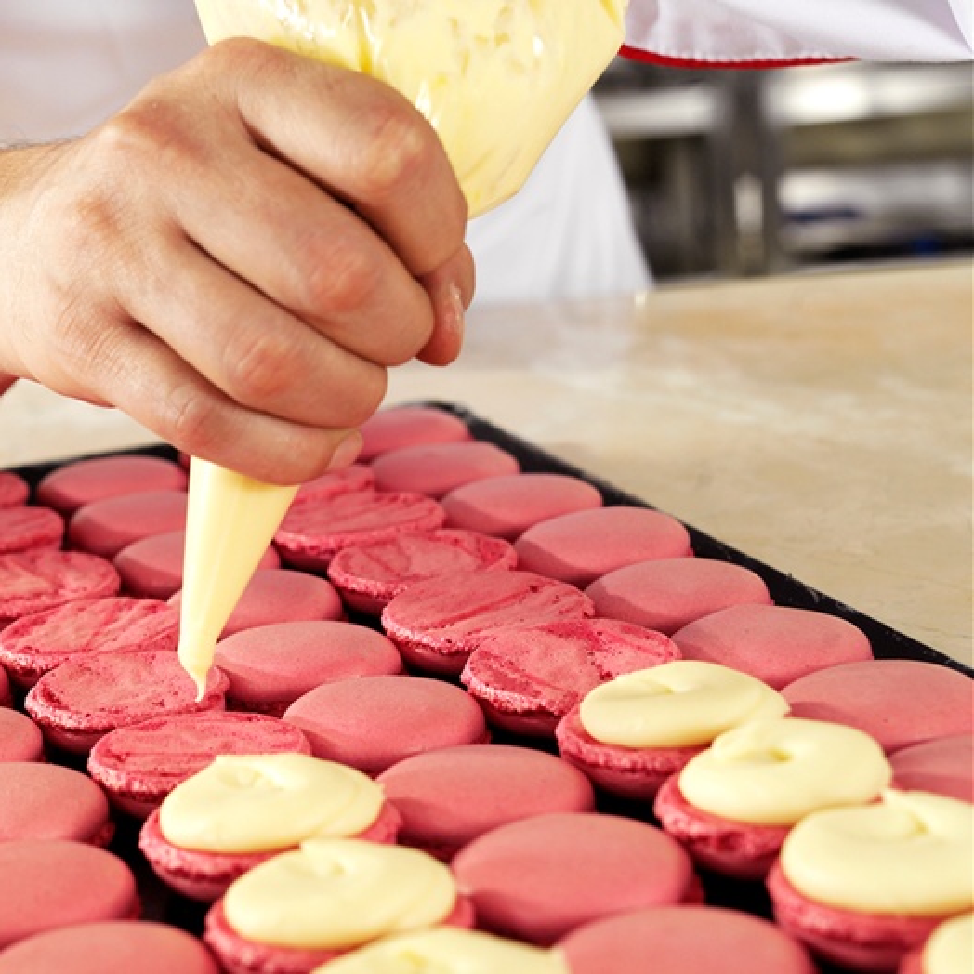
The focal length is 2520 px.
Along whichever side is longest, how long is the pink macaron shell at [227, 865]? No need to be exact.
Approx. 48 mm

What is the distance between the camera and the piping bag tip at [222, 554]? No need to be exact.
Approx. 496 mm

